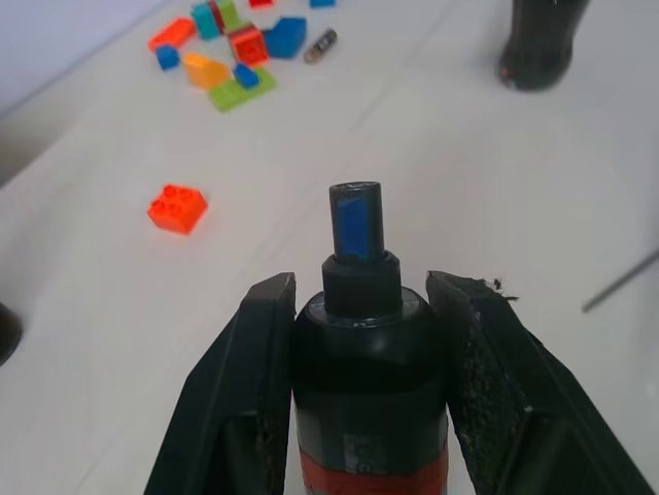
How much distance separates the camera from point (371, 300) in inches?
3.10

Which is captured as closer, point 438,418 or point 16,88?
point 438,418

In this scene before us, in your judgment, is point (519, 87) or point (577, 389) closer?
point (577, 389)

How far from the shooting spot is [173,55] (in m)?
0.466

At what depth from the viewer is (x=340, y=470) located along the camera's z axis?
7.9 centimetres

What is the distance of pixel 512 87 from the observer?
0.354m

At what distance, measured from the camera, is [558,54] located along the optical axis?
0.319m

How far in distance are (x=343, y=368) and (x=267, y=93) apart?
0.387 metres

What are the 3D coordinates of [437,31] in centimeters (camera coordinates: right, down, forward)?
(11.5, -23.3, 42.8)

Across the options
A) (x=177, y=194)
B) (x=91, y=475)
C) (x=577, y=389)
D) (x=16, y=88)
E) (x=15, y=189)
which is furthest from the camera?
(x=16, y=88)

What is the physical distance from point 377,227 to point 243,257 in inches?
8.77

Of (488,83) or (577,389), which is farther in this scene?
(488,83)

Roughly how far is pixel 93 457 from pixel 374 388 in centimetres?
23.1

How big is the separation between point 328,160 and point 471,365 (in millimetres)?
283

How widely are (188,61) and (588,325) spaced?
0.427 meters

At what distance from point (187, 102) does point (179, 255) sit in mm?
204

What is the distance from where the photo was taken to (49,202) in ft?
1.214

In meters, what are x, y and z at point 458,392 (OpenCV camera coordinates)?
(0.025, 0.027, 0.077)

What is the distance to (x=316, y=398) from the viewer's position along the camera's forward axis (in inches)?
3.07

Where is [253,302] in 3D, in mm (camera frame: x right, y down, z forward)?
(-15, 10, 79)

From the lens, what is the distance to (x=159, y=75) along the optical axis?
1.538 feet

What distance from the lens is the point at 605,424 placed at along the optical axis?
0.060m

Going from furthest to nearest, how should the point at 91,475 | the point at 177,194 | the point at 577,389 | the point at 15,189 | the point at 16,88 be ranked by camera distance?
1. the point at 16,88
2. the point at 15,189
3. the point at 177,194
4. the point at 91,475
5. the point at 577,389
